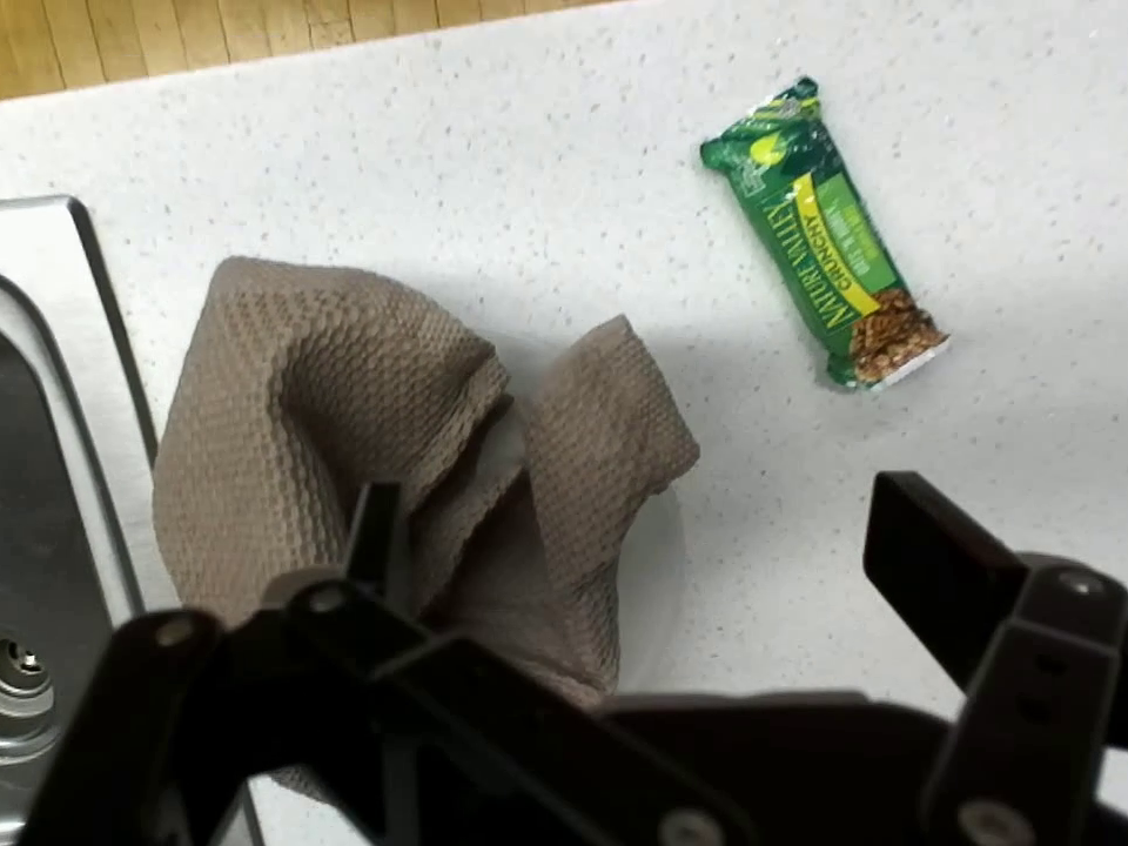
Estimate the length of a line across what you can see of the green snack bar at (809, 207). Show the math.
Real size ≈ 13.1 cm
Endpoints: (753, 112), (907, 372)
Size in the image = √((907 − 753)² + (372 − 112)²) = 302 px
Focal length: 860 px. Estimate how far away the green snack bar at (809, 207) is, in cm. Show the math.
Depth = focal length × real size ÷ size in the image = 860 × 13.1 ÷ 302 = 37.3 cm
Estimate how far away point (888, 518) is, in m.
0.15
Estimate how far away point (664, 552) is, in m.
0.43
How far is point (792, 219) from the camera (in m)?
0.37
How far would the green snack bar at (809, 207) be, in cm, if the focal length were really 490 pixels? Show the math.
Depth = focal length × real size ÷ size in the image = 490 × 13.1 ÷ 302 = 21.3 cm
